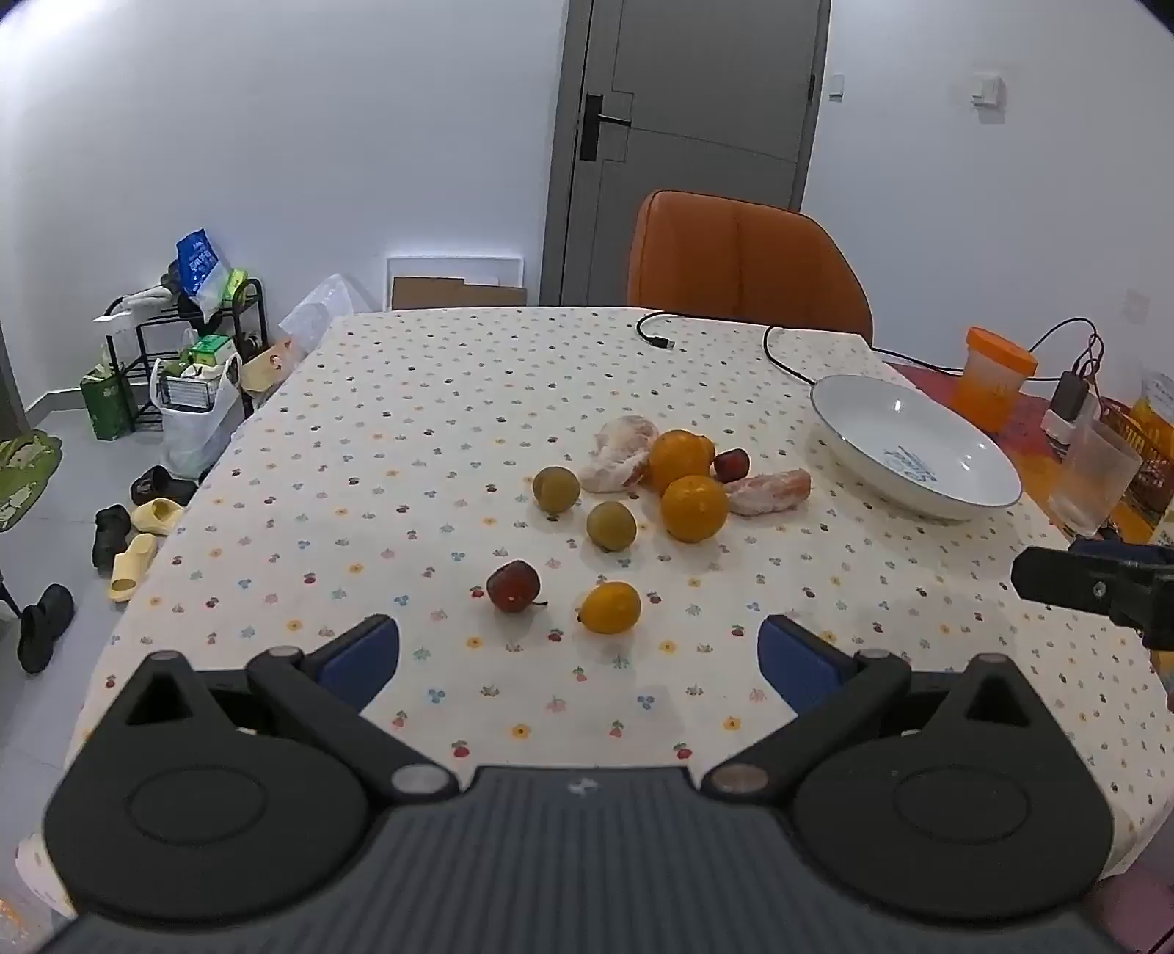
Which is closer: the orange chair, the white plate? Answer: The white plate
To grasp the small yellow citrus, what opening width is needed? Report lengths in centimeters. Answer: 2.9 cm
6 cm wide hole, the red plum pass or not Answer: Yes
